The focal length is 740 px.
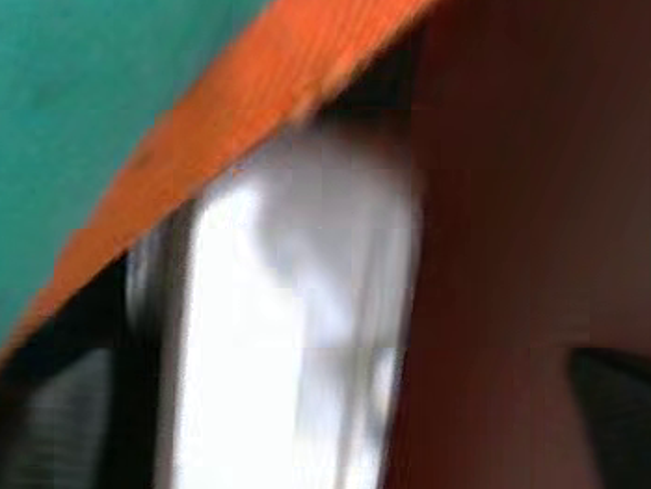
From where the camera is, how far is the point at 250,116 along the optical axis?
0.226 feet

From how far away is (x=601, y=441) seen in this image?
0.303 ft

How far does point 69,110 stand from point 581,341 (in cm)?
7.1

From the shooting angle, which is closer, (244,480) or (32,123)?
(32,123)

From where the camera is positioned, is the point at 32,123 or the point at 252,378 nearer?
the point at 32,123

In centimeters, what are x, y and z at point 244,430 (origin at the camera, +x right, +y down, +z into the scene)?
(-1.0, 2.2, 8.3)

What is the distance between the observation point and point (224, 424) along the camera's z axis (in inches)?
3.27

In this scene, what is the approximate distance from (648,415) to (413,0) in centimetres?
5.2

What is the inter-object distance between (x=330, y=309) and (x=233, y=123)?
0.025 m

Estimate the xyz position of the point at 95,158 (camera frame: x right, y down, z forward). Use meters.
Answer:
(-0.020, -0.008, 0.064)

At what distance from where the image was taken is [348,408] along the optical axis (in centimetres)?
8.5

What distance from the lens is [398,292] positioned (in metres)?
0.085

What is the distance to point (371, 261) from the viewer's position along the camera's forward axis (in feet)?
0.273

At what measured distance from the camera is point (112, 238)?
7.0 centimetres

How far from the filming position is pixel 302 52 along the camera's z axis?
68 millimetres

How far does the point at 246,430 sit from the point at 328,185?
1.19 inches

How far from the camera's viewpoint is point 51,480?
0.240 feet

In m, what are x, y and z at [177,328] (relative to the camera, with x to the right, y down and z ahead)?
(-0.017, 0.010, 0.083)

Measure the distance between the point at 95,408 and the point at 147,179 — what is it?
35 millimetres

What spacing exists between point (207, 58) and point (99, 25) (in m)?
0.010
